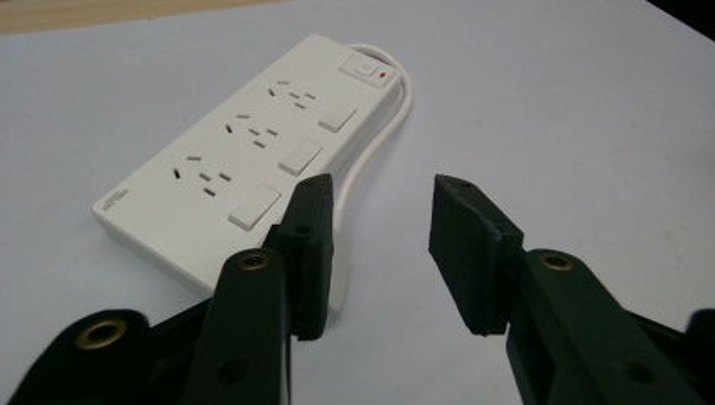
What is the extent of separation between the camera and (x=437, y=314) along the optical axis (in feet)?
0.67

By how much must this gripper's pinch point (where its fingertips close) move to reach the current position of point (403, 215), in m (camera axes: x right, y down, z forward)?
(0.020, 0.001, 0.125)

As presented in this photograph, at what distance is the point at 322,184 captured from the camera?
0.11m

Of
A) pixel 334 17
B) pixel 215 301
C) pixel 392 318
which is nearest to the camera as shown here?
pixel 215 301

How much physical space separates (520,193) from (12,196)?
320 mm

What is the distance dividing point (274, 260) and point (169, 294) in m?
0.15

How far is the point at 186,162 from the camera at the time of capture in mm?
211

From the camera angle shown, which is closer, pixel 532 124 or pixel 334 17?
pixel 532 124

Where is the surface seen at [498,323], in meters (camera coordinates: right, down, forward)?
(0.032, 0.027, 0.082)

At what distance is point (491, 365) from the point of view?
0.627 ft

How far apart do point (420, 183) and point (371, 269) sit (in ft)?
0.25

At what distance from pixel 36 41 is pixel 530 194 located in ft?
1.31

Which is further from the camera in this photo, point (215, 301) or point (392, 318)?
point (392, 318)

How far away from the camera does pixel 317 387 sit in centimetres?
17.5

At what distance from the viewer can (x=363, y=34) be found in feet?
1.15

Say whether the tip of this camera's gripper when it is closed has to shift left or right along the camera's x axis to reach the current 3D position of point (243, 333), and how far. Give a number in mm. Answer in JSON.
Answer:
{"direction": "left", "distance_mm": 27}

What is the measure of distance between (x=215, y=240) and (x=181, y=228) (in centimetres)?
1.9

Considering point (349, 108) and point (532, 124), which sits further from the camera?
point (532, 124)

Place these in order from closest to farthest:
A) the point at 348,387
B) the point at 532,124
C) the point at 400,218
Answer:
the point at 348,387, the point at 400,218, the point at 532,124

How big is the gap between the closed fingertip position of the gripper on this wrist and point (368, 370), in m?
0.10

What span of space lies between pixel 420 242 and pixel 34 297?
0.21 metres

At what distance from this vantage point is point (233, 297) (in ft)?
0.21

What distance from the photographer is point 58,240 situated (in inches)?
7.87

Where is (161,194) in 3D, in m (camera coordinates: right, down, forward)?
(-0.106, -0.004, 0.197)

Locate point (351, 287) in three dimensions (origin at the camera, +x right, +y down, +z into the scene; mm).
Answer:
(-3, 48, 206)

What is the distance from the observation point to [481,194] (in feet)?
0.32

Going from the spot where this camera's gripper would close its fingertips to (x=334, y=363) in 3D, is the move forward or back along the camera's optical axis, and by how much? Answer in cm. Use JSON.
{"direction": "forward", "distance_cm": 6.9}
